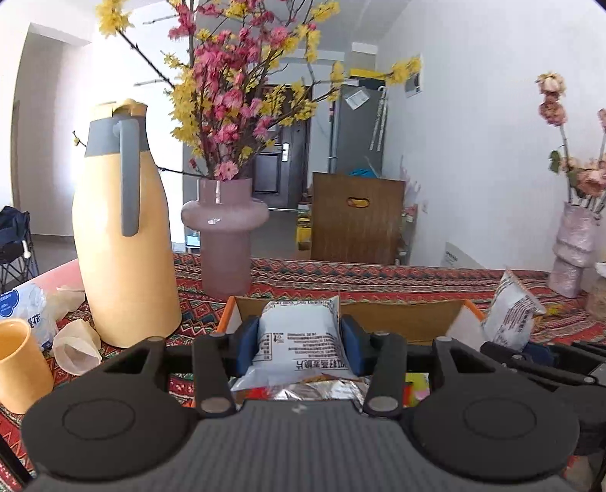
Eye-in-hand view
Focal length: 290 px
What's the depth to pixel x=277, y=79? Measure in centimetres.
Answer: 382.4 centimetres or so.
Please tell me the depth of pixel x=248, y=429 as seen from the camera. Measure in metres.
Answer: It's roughly 0.049 metres from the lens.
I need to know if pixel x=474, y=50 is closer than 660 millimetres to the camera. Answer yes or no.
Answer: No
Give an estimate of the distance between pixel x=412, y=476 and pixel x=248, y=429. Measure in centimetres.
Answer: I get 3.4 centimetres.
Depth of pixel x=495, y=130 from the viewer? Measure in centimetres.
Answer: Somewhere near 102.4 centimetres.
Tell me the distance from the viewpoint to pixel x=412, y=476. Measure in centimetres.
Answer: Estimated at 3.5 centimetres.
